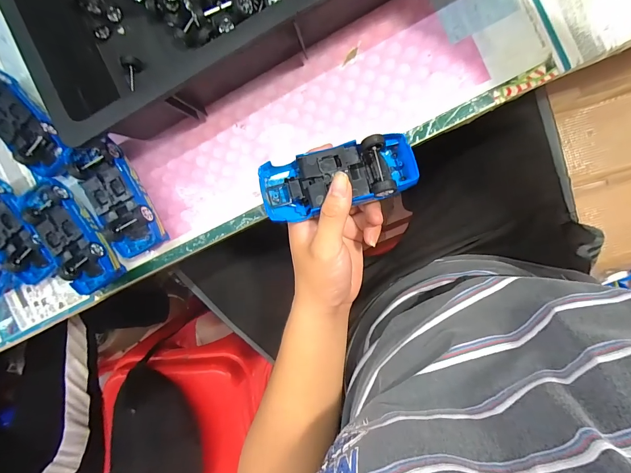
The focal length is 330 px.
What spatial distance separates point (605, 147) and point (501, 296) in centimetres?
52.2

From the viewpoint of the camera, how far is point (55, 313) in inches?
16.24

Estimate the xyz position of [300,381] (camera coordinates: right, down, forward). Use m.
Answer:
(-0.014, 0.136, 0.307)

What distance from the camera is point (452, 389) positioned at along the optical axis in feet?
0.842

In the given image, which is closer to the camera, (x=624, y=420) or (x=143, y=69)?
(x=624, y=420)

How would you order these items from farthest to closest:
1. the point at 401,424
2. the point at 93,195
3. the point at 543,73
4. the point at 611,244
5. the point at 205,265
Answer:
the point at 611,244
the point at 205,265
the point at 93,195
the point at 543,73
the point at 401,424

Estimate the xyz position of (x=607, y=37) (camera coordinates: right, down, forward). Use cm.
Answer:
(27.8, -18.9, 31.1)

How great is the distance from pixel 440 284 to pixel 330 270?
0.158 m

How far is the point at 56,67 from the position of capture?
0.310 metres

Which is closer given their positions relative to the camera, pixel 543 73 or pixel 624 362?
pixel 624 362

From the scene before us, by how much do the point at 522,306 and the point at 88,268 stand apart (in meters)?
0.446

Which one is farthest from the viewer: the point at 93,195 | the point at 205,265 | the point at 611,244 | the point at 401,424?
the point at 611,244

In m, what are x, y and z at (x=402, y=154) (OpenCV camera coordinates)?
(0.077, -0.073, 0.292)

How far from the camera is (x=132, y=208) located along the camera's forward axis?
35.1 cm

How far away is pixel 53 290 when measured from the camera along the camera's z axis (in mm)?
411

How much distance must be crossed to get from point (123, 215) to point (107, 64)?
0.593ft

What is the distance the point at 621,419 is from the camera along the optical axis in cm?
16.1

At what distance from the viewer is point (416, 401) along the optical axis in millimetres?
265

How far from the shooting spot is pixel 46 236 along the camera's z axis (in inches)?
14.39

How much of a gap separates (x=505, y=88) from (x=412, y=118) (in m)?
0.093

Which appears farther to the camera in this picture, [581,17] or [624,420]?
[581,17]

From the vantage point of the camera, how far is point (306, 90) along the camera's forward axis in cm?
35.0

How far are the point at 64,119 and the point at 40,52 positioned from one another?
2.96 inches
